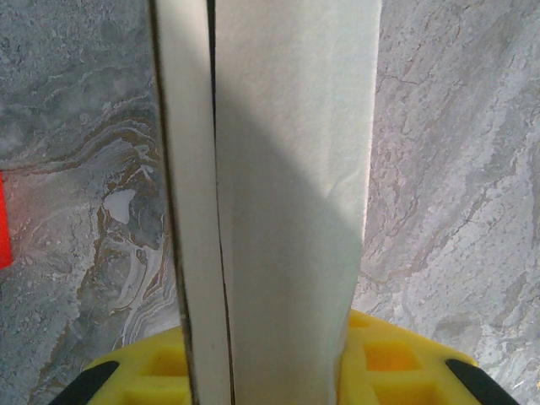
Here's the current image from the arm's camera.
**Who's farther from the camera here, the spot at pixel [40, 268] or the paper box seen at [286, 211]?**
spot at pixel [40, 268]

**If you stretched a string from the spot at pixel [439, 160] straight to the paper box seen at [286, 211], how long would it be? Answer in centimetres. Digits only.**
15.5

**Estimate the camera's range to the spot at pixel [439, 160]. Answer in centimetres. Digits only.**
18.3

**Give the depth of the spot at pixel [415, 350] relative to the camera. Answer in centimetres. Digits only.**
6.5

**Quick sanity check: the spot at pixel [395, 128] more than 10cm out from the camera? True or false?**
True

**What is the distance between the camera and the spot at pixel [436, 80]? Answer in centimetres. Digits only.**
17.6

